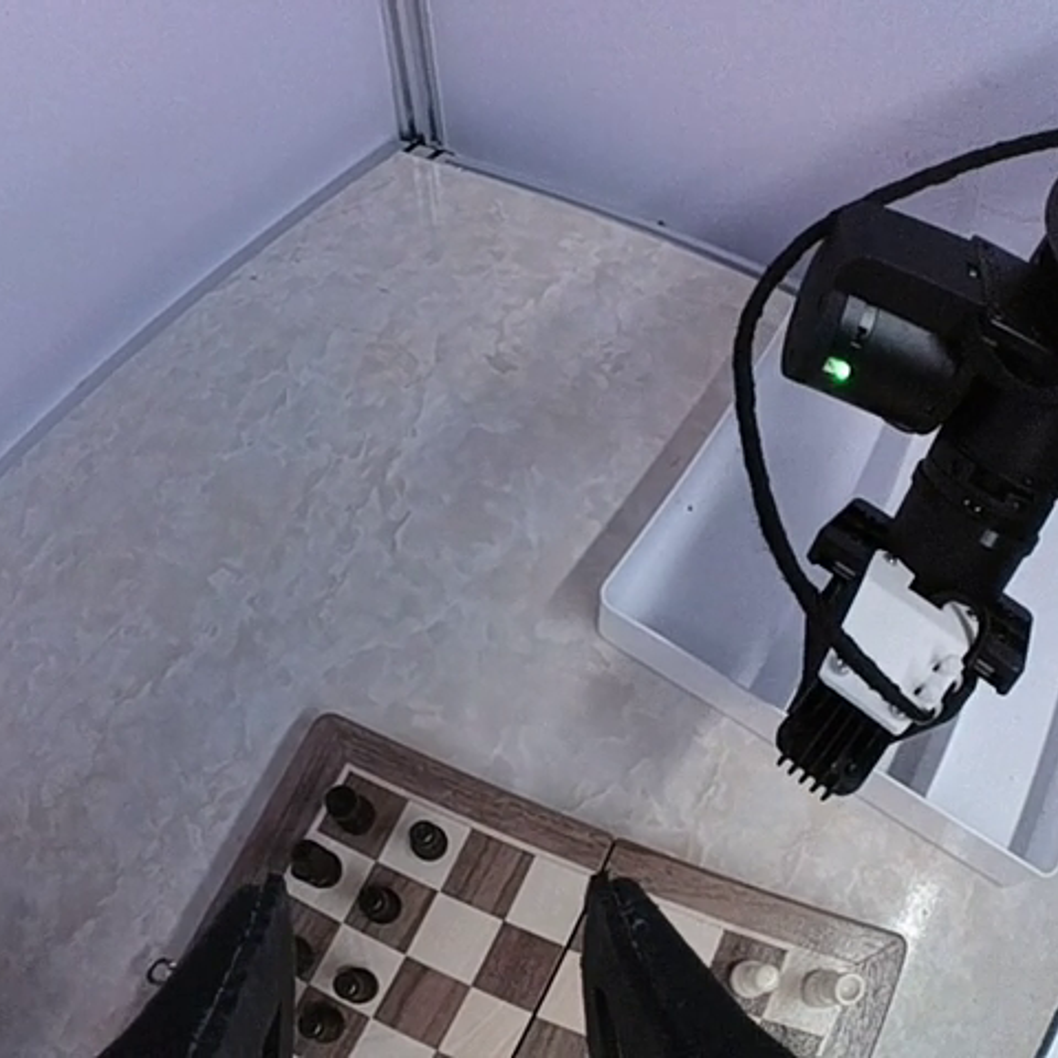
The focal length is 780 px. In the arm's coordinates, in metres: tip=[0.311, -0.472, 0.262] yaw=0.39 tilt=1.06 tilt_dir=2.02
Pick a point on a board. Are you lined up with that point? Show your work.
Board: at (479, 882)
Where the gripper would land, going straight down: (491, 972)
Error right in the image: about -0.004 m
Error up in the image: about 0.038 m
Image right, in the arm's axes = (cos(yaw), sin(yaw)) = (cos(0.39), sin(0.39)) = (0.925, 0.380)
Image up, in the arm's axes = (-sin(yaw), cos(yaw)) = (-0.380, 0.925)
Move = error right * image right + error up * image up = -0.004 * (0.925, 0.380) + 0.038 * (-0.380, 0.925) = (-0.018, 0.034) m
Goal = tip + move = (0.311, -0.472) + (-0.018, 0.034) = (0.293, -0.438) m
Distance to move = sqrt((-0.018)^2 + 0.034^2) = 0.038 m
Lined up (within 0.02 m)? 0.038 >= 0.02, so no
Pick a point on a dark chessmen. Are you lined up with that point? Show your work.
Dark chessmen: at (380, 900)
Where the gripper would land, going straight down: (491, 972)
Error right in the image: about -0.044 m
Error up in the image: about 0.031 m
Image right, in the arm's axes = (cos(yaw), sin(yaw)) = (cos(0.39), sin(0.39)) = (0.925, 0.380)
Image up, in the arm's axes = (-sin(yaw), cos(yaw)) = (-0.380, 0.925)
Move = error right * image right + error up * image up = -0.044 * (0.925, 0.380) + 0.031 * (-0.380, 0.925) = (-0.052, 0.012) m
Goal = tip + move = (0.311, -0.472) + (-0.052, 0.012) = (0.259, -0.460) m
Distance to move = sqrt((-0.052)^2 + 0.012^2) = 0.053 m
Lined up (within 0.02 m)? 0.053 >= 0.02, so no
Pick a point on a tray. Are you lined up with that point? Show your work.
Tray: at (688, 629)
Where the gripper would land, going straight down: (491, 972)
Error right in the image: about 0.106 m
Error up in the image: about 0.159 m
Image right, in the arm's axes = (cos(yaw), sin(yaw)) = (cos(0.39), sin(0.39)) = (0.925, 0.380)
Image up, in the arm's axes = (-sin(yaw), cos(yaw)) = (-0.380, 0.925)
Move = error right * image right + error up * image up = 0.106 * (0.925, 0.380) + 0.159 * (-0.380, 0.925) = (0.038, 0.187) m
Goal = tip + move = (0.311, -0.472) + (0.038, 0.187) = (0.349, -0.285) m
Distance to move = sqrt(0.038^2 + 0.187^2) = 0.191 m
Lined up (within 0.02 m)? 0.191 >= 0.02, so no
